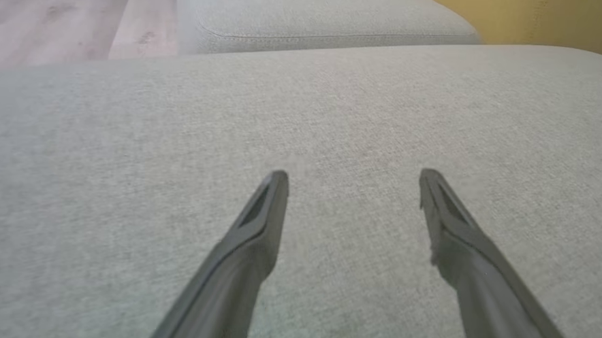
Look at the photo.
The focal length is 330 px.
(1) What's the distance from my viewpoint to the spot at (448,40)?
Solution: I'd estimate 58 cm.
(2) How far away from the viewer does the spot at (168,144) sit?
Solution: 19 cm from the camera.
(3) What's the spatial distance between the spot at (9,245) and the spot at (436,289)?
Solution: Just about 17 cm.
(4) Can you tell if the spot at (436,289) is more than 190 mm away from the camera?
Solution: No
